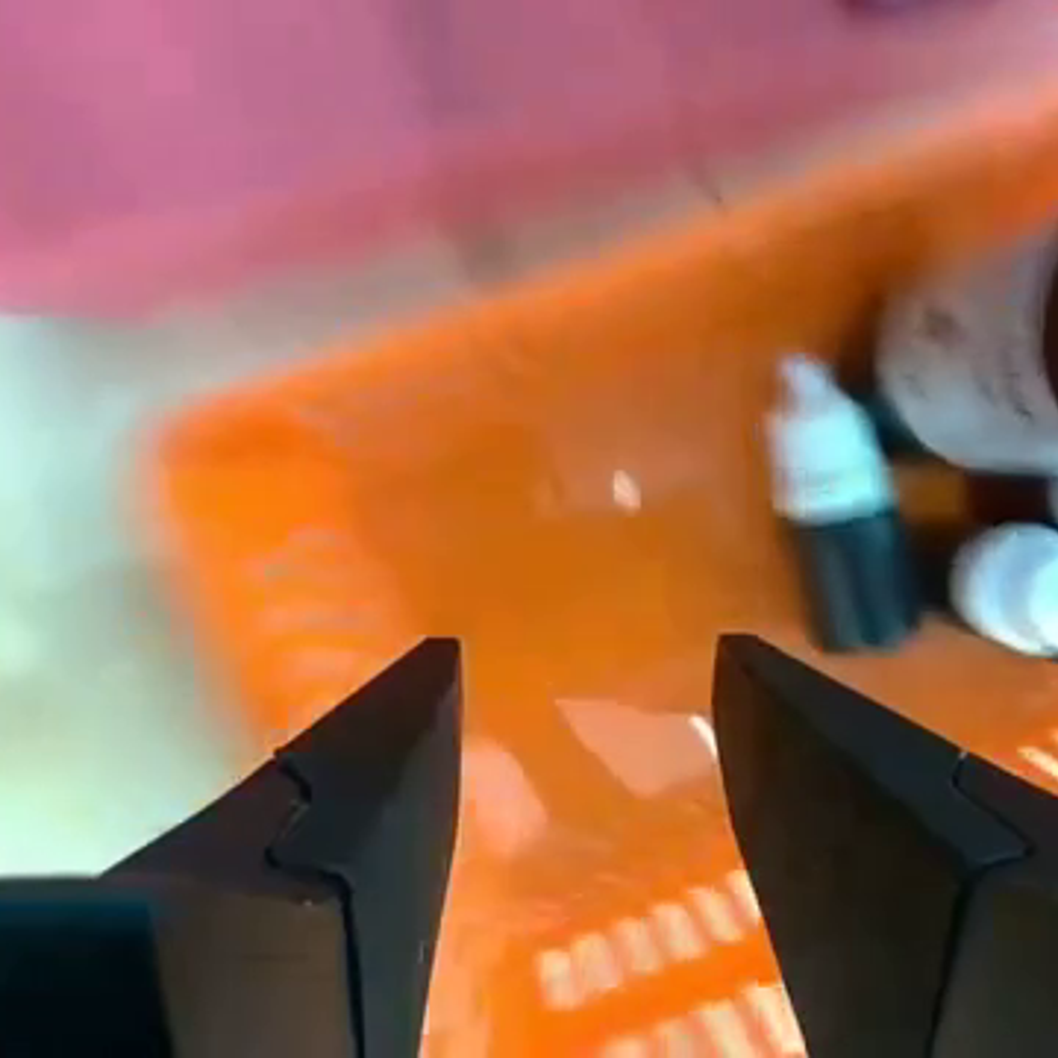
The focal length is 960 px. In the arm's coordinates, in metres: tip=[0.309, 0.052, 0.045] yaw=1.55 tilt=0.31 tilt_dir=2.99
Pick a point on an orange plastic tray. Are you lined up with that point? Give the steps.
Orange plastic tray: pixel (465, 559)
Spot straight below the gripper: (566, 614)
Offset right in the picture ~ -0.017 m
Offset up in the picture ~ 0.010 m
Picture right, in the arm's axes = (cos(yaw), sin(yaw)) = (cos(1.55), sin(1.55)) = (0.021, 1.000)
Picture up, in the arm's axes = (-sin(yaw), cos(yaw)) = (-1.000, 0.021)
Move = offset right * picture right + offset up * picture up = -0.017 * (0.021, 1.000) + 0.010 * (-1.000, 0.021) = (-0.010, -0.017) m
New position = tip + move = (0.309, 0.052) + (-0.010, -0.017) = (0.299, 0.035) m
Distance to move = sqrt((-0.010)**2 + (-0.017)**2) = 0.01972 m
Lined up (within 0.02 m)? 0.01972 < 0.02, so yes
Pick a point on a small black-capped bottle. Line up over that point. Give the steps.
Small black-capped bottle: pixel (833, 527)
Spot straight below the gripper: (566, 614)
Offset right in the picture ~ 0.042 m
Offset up in the picture ~ 0.016 m
Picture right, in the arm's axes = (cos(yaw), sin(yaw)) = (cos(1.55), sin(1.55)) = (0.021, 1.000)
Picture up, in the arm's axes = (-sin(yaw), cos(yaw)) = (-1.000, 0.021)
Move = offset right * picture right + offset up * picture up = 0.042 * (0.021, 1.000) + 0.016 * (-1.000, 0.021) = (-0.015, 0.042) m
New position = tip + move = (0.309, 0.052) + (-0.015, 0.042) = (0.294, 0.094) m
Distance to move = sqrt((-0.015)**2 + 0.042**2) = 0.045 m
Lined up before moving (within 0.02 m)? 0.045 >= 0.02, so no
